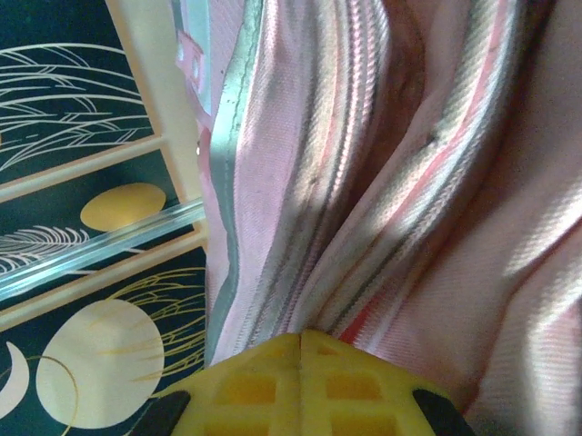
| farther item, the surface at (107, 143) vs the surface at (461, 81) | The surface at (107, 143). |
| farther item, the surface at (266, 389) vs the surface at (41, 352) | The surface at (41, 352). |
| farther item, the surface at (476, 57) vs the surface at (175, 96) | The surface at (175, 96). |
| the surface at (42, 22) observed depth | 16.9 inches. |
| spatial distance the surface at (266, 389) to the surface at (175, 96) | 24.6 inches. |
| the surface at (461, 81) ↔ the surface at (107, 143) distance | 26.5 inches. |
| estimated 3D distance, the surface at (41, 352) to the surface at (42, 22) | 25.5 inches. |
